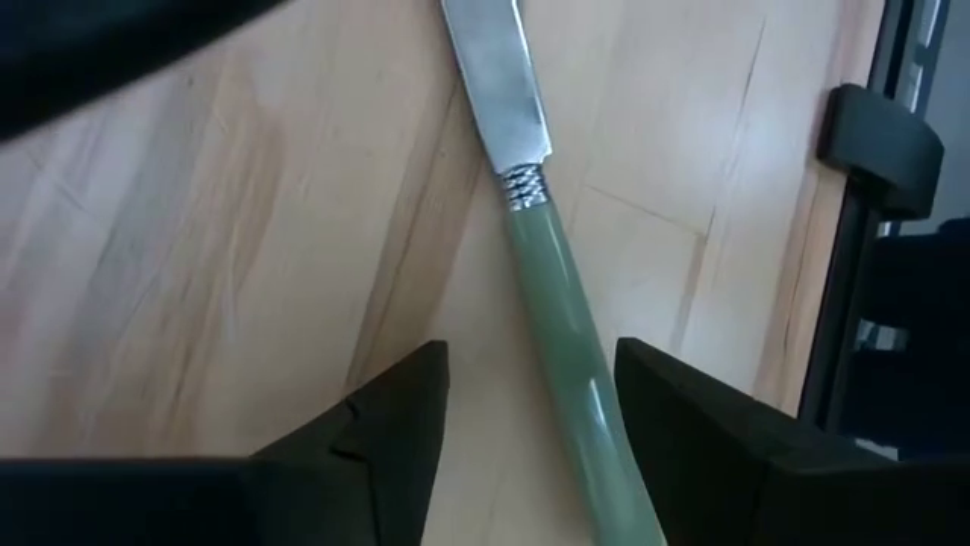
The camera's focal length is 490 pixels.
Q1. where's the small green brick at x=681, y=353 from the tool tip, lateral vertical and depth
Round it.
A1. No small green brick in view, so I can't say.

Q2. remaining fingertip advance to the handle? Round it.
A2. 1 cm

